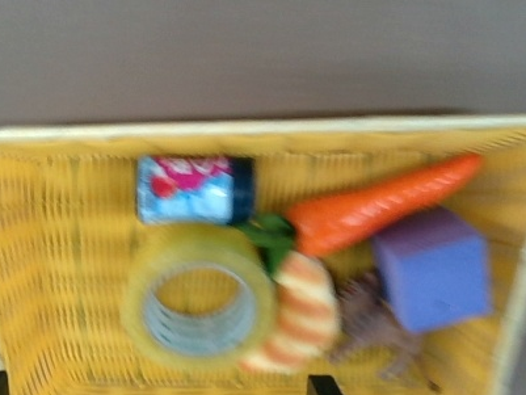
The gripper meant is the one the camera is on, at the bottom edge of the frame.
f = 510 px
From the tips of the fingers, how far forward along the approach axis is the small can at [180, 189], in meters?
about 0.179 meters
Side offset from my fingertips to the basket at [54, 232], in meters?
left by 0.098 meters
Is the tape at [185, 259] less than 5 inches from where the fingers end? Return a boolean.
false
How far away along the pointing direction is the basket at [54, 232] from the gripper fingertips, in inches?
about 9.3 inches
